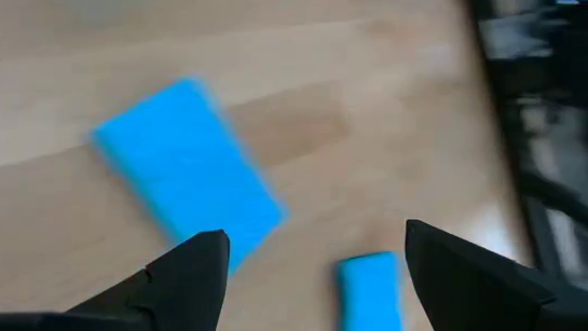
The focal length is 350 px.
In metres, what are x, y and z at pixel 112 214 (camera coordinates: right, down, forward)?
(-0.092, 0.025, 0.173)

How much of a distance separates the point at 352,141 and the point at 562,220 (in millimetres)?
449

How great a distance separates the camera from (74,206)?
162 mm

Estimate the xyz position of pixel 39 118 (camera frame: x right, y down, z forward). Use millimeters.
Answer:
(-119, -22, 158)

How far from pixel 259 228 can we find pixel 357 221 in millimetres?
112

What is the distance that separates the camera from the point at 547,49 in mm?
445

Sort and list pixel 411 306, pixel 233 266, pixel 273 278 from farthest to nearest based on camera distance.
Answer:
pixel 411 306 > pixel 273 278 > pixel 233 266

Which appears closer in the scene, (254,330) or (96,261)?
(96,261)

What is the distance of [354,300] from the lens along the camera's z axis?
0.830 feet

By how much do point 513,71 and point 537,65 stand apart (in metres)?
0.03

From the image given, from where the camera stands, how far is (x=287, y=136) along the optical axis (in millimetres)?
257

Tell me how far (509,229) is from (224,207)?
17.95 inches

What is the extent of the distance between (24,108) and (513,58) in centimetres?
53.8

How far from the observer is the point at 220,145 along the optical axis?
0.658 ft

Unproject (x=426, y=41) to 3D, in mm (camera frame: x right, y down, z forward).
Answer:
(153, -143, 410)

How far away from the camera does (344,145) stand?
296 mm

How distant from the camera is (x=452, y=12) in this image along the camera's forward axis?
1.522 ft

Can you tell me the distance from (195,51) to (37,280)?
0.493 ft

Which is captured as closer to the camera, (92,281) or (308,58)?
(92,281)

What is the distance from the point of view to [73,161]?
0.17 m

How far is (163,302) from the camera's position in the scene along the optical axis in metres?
0.06

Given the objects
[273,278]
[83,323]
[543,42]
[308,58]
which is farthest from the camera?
[543,42]
